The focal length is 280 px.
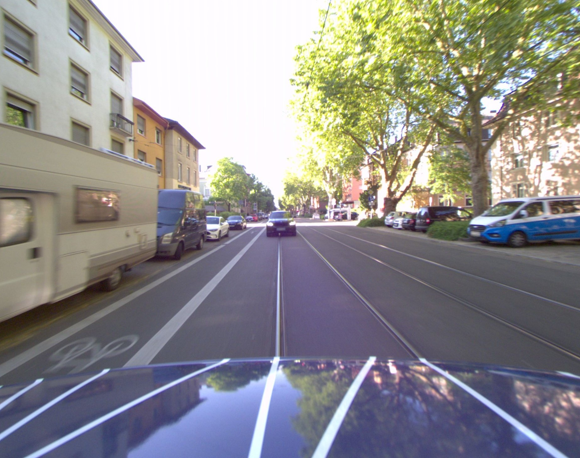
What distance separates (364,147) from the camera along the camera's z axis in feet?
99.7

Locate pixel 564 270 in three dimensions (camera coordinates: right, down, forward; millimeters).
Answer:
(7927, 1176, 8706)

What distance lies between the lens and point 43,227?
3985 mm

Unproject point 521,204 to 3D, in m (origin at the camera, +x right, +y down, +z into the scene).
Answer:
(9.46, -1.01, 12.12)

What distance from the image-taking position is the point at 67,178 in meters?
4.28

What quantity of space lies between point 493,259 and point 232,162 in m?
56.2

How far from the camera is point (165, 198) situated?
35.7 feet

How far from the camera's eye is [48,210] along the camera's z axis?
403 centimetres

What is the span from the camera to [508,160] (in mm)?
28305

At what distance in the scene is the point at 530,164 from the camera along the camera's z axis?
25984 millimetres

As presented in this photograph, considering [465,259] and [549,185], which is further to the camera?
[549,185]

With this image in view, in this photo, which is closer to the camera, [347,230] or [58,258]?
[58,258]

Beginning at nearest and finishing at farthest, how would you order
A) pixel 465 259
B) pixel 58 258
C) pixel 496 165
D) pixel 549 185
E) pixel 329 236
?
pixel 58 258 → pixel 465 259 → pixel 329 236 → pixel 549 185 → pixel 496 165

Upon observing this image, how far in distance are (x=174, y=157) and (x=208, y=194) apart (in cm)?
4044

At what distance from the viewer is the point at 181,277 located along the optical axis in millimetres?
7850

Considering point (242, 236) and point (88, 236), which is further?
point (242, 236)

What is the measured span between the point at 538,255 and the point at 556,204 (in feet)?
9.22

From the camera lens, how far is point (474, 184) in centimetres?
1558

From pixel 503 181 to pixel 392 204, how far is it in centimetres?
1150

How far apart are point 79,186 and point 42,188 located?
0.77 meters

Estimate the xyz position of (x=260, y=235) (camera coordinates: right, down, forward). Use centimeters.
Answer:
(-225, 44, 2101)

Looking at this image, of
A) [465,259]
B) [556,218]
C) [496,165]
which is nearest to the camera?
[465,259]

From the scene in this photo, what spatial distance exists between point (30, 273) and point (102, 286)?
5.60ft
